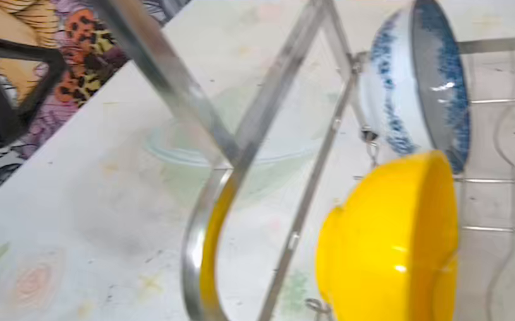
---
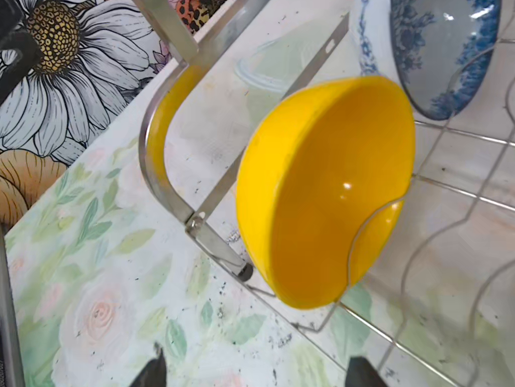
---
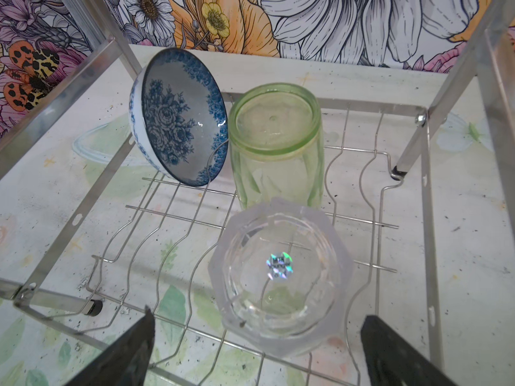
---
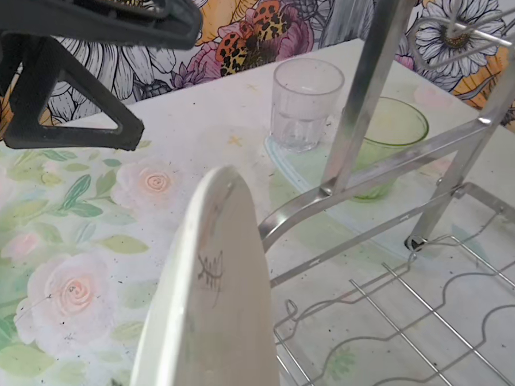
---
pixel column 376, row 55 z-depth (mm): 237
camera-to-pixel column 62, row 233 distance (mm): 420
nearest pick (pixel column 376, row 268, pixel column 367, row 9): pixel column 376, row 268
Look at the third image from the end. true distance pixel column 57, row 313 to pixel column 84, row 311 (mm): 42
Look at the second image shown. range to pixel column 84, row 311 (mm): 359
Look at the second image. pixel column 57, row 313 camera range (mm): 376
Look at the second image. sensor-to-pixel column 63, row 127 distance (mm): 584
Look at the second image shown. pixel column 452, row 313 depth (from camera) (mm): 205
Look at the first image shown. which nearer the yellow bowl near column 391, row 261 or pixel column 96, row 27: yellow bowl near column 391, row 261
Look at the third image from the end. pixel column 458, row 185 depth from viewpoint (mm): 242
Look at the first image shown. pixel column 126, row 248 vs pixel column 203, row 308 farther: pixel column 126, row 248
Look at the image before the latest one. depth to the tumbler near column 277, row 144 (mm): 134
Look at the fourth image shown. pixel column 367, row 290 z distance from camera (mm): 435
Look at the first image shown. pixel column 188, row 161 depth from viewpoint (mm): 503
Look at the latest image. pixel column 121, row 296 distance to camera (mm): 381
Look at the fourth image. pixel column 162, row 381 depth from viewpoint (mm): 74
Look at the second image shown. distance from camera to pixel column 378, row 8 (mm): 168
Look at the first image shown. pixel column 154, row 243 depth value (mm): 443
